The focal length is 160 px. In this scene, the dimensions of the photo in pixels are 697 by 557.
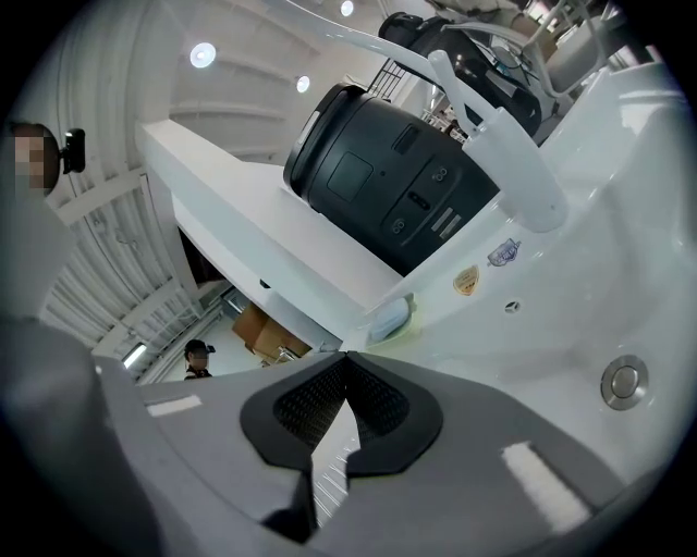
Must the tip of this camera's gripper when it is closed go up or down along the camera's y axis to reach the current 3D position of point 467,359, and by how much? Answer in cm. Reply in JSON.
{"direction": "down", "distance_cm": 5.8}

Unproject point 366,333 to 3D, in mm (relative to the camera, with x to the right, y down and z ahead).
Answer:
(33, 135, 365)

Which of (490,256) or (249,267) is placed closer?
(490,256)

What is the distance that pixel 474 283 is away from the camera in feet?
0.551

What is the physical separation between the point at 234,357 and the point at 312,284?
3.075m

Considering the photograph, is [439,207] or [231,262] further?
[231,262]

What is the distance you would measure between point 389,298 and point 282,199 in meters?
0.487

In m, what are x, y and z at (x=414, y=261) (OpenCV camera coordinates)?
(0.234, -0.048, 0.597)

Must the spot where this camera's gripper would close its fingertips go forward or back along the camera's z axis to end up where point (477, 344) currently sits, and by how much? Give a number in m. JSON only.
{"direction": "forward", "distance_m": 0.059}

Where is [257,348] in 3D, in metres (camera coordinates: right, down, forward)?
(-0.793, 0.625, 1.213)

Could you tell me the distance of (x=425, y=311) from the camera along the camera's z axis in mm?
221

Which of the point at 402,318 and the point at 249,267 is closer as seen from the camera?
the point at 402,318

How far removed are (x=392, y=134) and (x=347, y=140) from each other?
154mm

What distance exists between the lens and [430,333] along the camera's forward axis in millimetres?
203

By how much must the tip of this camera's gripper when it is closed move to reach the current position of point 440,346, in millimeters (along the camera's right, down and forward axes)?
(128, 45, 93)

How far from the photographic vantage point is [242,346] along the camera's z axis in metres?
2.510

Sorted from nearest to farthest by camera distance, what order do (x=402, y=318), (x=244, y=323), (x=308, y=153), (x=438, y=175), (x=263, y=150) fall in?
(x=402, y=318), (x=438, y=175), (x=308, y=153), (x=244, y=323), (x=263, y=150)

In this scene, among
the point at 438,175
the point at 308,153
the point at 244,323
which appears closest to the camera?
the point at 438,175

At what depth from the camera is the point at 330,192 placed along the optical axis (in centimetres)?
57.7

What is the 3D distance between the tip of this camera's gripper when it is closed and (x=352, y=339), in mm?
299

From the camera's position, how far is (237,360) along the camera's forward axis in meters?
2.338

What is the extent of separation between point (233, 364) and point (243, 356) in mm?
230

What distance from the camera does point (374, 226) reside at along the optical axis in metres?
0.588

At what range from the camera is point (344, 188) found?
0.557 meters

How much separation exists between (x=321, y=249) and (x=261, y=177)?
42.2cm

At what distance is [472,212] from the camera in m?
0.468

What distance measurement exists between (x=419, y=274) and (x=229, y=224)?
0.545 m
